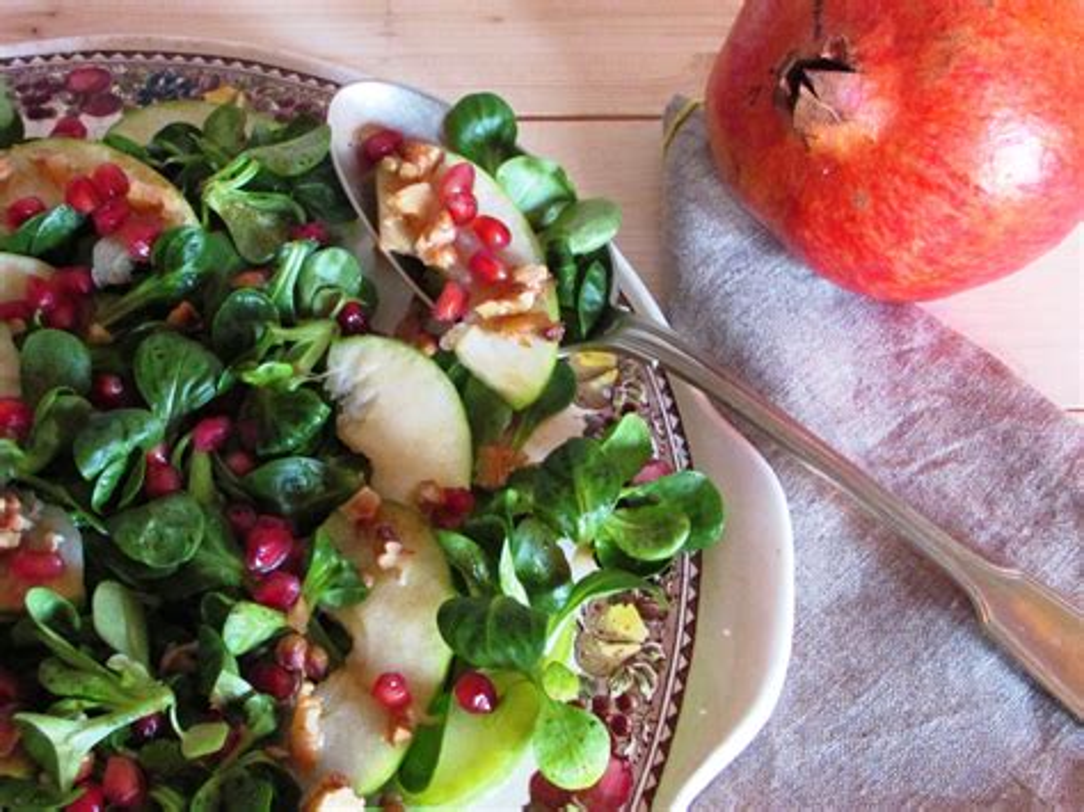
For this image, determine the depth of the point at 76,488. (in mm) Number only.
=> 493
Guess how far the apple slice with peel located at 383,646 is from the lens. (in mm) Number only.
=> 487
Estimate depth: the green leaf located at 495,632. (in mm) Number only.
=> 465
